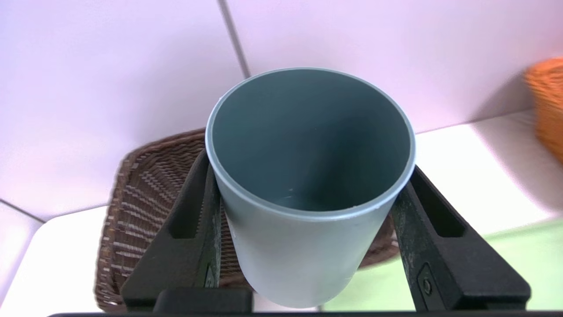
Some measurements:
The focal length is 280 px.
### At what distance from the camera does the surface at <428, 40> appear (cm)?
About 31.0 cm.

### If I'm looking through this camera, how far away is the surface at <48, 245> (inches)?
About 17.1 in.

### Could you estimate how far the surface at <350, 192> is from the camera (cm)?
About 15.1 cm.

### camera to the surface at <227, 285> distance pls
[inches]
About 9.6 in.

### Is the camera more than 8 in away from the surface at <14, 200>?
Yes.

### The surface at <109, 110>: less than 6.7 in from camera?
No.

